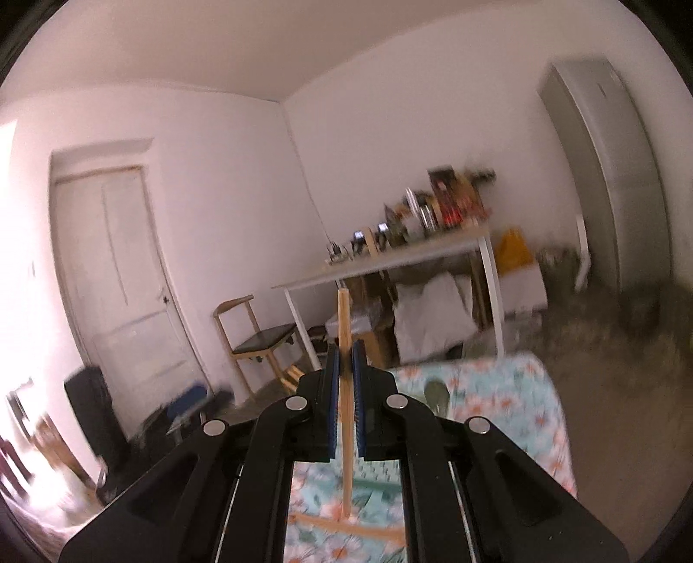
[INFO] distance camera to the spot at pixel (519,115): 153cm
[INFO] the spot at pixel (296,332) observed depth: 186cm
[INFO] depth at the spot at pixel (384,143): 226cm
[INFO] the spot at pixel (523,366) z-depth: 44cm
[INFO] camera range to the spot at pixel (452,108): 182cm
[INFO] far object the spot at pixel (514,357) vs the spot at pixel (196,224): the spot at pixel (196,224)
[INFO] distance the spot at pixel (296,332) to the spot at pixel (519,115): 257cm
